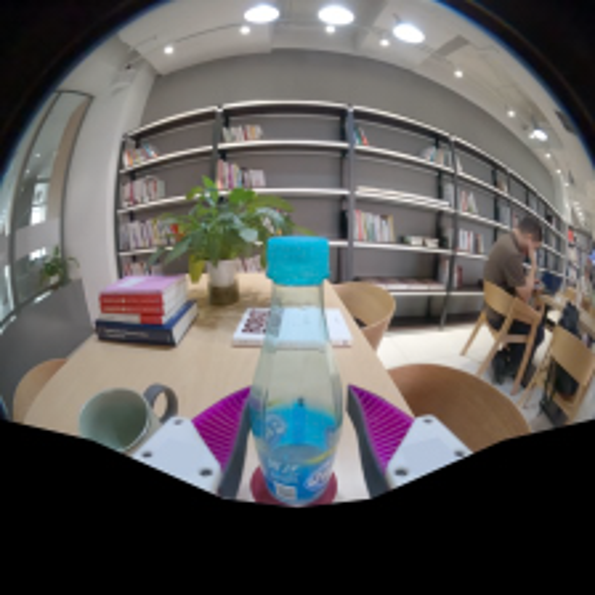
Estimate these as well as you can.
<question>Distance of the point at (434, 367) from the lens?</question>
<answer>It's about 41 cm away.</answer>
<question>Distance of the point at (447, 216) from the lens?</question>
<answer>It's about 200 cm away.</answer>
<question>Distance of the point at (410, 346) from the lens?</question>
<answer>It's about 180 cm away.</answer>
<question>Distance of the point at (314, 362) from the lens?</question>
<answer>It's about 12 cm away.</answer>
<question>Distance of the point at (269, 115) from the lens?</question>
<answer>It's about 165 cm away.</answer>
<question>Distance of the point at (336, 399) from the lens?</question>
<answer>It's about 12 cm away.</answer>
